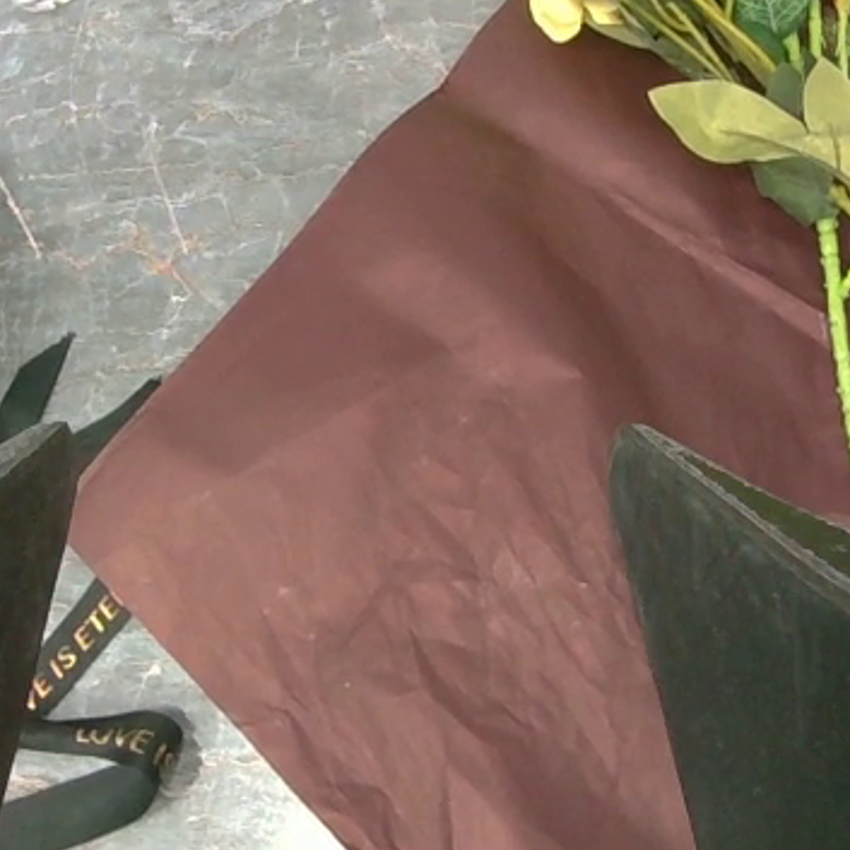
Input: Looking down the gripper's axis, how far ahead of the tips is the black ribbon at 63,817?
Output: 0.5 in or so.
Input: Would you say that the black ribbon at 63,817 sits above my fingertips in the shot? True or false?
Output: False.
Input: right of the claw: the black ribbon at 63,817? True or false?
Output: false
